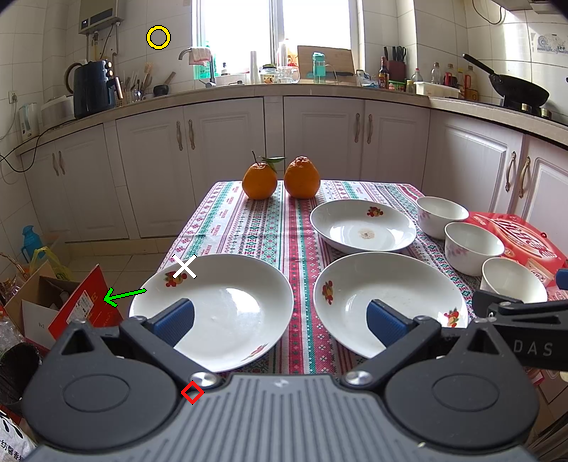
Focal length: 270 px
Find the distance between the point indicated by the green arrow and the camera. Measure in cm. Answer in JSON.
{"answer_cm": 70.7}
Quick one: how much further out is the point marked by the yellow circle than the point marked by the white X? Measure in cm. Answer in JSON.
{"answer_cm": 77.7}
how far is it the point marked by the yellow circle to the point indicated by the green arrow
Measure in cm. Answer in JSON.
{"answer_cm": 144.0}
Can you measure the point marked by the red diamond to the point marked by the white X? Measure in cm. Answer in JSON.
{"answer_cm": 27.7}
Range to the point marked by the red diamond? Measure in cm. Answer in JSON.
{"answer_cm": 5.4}
